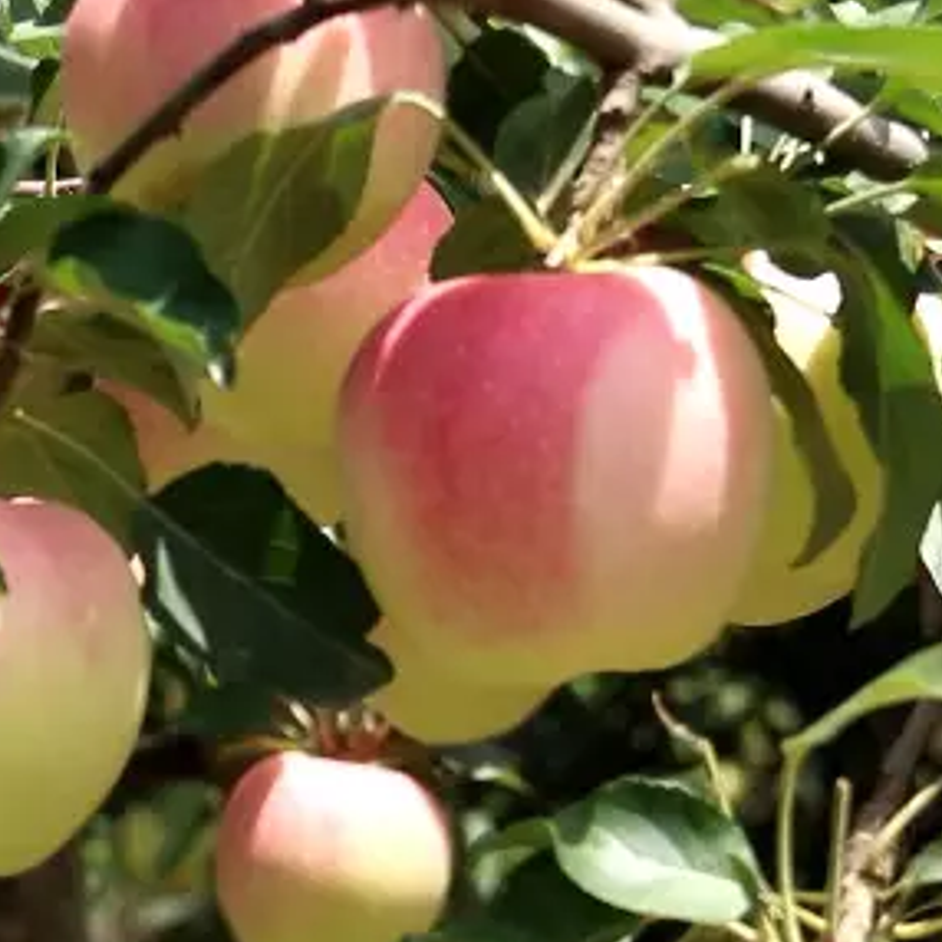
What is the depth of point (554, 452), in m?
0.555
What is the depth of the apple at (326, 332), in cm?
64.7
